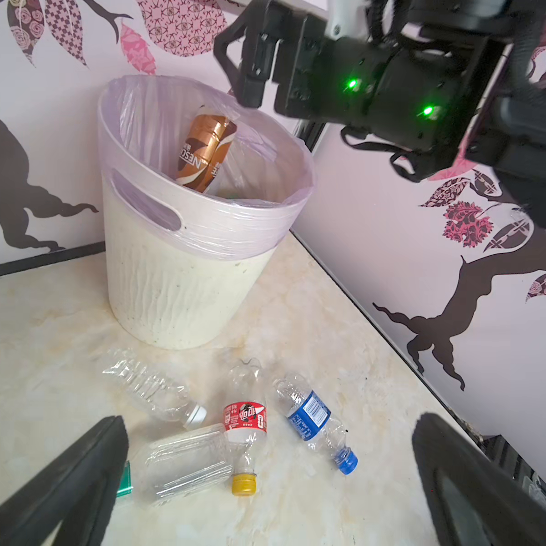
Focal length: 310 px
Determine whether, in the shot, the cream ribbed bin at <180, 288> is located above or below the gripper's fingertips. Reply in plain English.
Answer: The cream ribbed bin at <180, 288> appears above the gripper's fingertips in the shot.
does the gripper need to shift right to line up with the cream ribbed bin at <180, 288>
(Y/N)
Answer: N
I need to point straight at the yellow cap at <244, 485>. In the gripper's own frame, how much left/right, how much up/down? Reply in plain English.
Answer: The alignment correction needed for the yellow cap at <244, 485> in gripper coordinates is 2.6 centimetres left and 30.9 centimetres down.
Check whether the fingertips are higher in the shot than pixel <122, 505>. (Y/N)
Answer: Y.
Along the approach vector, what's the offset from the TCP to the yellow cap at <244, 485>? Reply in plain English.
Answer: Along the gripper's pointing direction, the yellow cap at <244, 485> lies ahead of the fingertips by 15.6 centimetres.
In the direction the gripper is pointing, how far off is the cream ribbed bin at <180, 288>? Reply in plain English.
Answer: To be level with the cream ribbed bin at <180, 288>, the gripper must still advance 25.7 centimetres.
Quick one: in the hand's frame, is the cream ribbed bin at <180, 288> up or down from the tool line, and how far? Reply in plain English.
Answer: The gripper's vertical error to the cream ribbed bin at <180, 288>, expressed in its own frame, is 10.7 centimetres down.
